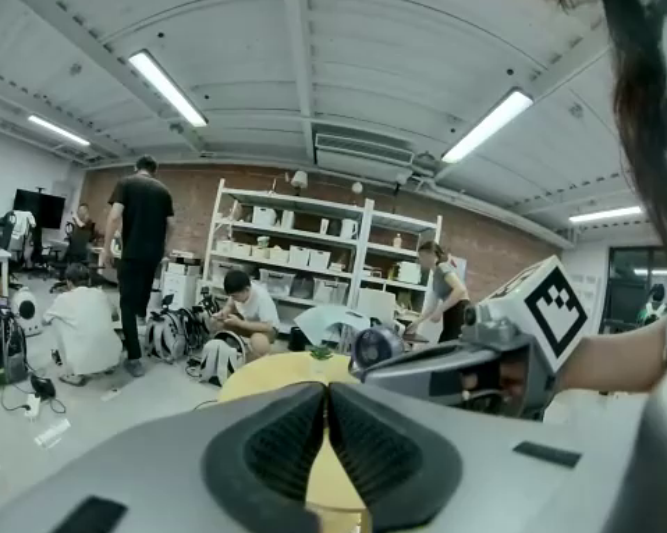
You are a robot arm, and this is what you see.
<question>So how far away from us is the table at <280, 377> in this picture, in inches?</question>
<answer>Estimated at 21.2 inches.</answer>
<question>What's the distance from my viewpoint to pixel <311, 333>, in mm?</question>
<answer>It's about 1731 millimeters away.</answer>
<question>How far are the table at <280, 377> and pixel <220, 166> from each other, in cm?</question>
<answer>Around 366.5 centimeters.</answer>
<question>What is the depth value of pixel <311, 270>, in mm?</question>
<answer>2555 millimeters or so.</answer>
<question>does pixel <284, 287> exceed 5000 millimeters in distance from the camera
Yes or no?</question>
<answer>no</answer>
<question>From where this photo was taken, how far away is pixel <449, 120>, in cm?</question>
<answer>Maybe 189.4 centimeters.</answer>
